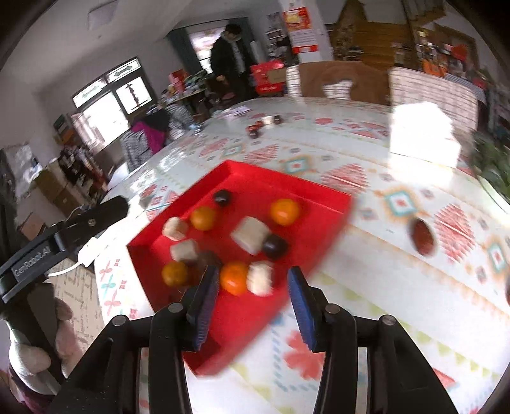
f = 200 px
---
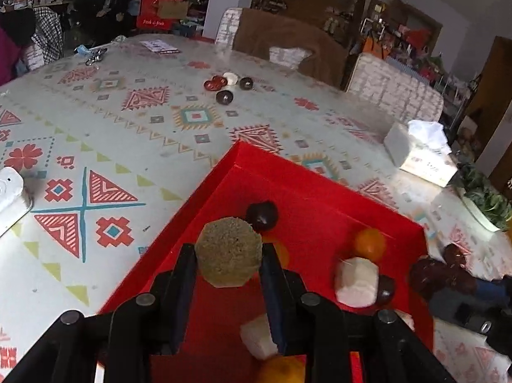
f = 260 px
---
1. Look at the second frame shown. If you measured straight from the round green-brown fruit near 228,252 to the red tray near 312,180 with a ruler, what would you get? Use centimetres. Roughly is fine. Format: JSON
{"result_cm": 17}
